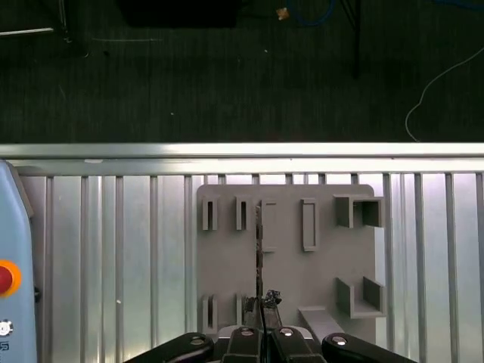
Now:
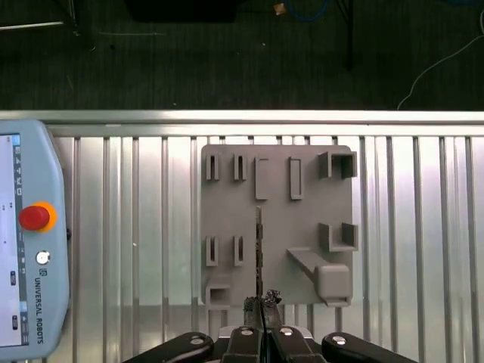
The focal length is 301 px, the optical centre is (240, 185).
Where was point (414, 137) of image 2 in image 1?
[446, 173]
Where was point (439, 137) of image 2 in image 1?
[476, 173]
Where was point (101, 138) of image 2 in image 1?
[79, 177]
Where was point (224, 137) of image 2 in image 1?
[224, 175]
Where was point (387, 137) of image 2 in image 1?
[416, 174]
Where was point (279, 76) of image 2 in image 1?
[282, 85]
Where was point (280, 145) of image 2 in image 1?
[291, 185]
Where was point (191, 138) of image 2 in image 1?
[185, 176]
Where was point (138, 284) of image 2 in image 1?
[123, 350]
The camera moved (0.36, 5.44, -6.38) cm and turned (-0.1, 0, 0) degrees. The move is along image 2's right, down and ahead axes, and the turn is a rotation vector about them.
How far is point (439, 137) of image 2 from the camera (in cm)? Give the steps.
Same point in image 1: (476, 173)
Lens distortion: small
With the camera's turn undone = (476, 173) rotated by (0.1, 0, 0) degrees = (476, 172)
Disparity in x = 476 − 439 = 37 px
Pixels from centre = 476 − 240 = 236 px
Depth = (focal length × move right − pixels from centre × move ahead) ÷ disparity = (301 × 0.36 − 236 × (-6.38)) ÷ 37 = (108.36 − (-1505.68)) ÷ 37 = 1614.04 ÷ 37 = 43.6 cm
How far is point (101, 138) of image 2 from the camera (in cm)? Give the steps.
Same point in image 1: (79, 177)
Lens distortion: small
With the camera's turn undone = (79, 177) rotated by (0.1, 0, 0) degrees = (79, 176)
Disparity in y = 176 − 138 = 38 px
Pixels from centre = 176 − 185 = -9 px
Depth = (focal length × move down − pixels from centre × move ahead) ÷ disparity = (301 × 5.44 − (-9) × (-6.38)) ÷ 38 = (1637.44 − 57.42) ÷ 38 = 1580.02 ÷ 38 = 41.6 cm
